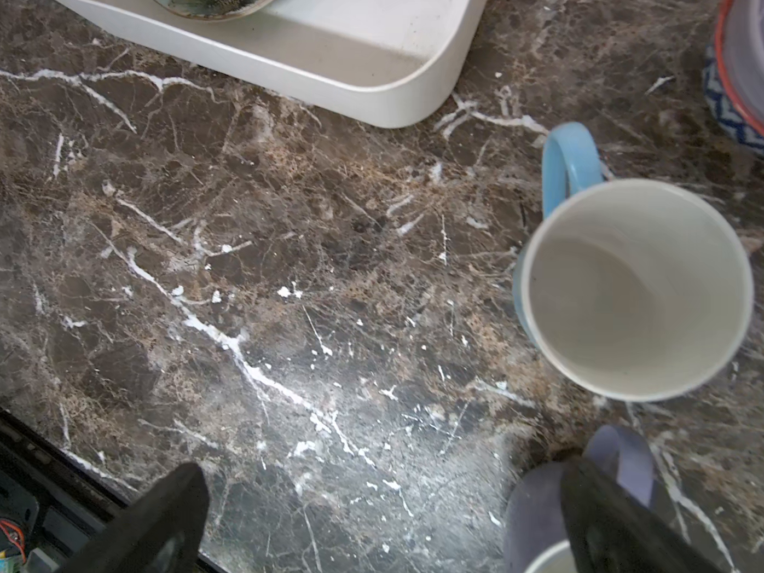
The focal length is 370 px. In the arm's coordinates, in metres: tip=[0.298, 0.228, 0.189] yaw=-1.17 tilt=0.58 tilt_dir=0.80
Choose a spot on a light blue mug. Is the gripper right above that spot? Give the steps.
Light blue mug: at (649, 343)
Going straight down, the gripper lands at: (442, 361)
Error right in the image ≈ 0.104 m
Error up in the image ≈ 0.022 m
Image right, in the arm's axes = (cos(yaw), sin(yaw)) = (cos(-1.17), sin(-1.17)) = (0.390, -0.921)
Image up, in the arm's axes = (-sin(yaw), cos(yaw)) = (0.921, 0.390)
Move = error right × image right + error up × image up = 0.104 × (0.390, -0.921) + 0.022 × (0.921, 0.390) = (0.061, -0.087) m
Goal = tip + move = (0.298, 0.228) + (0.061, -0.087) = (0.359, 0.141) m
Distance to move = √(0.061² + (-0.087)²) = 0.106 m
Lined up (within 0.02 m)? 0.106 ≥ 0.02, so no
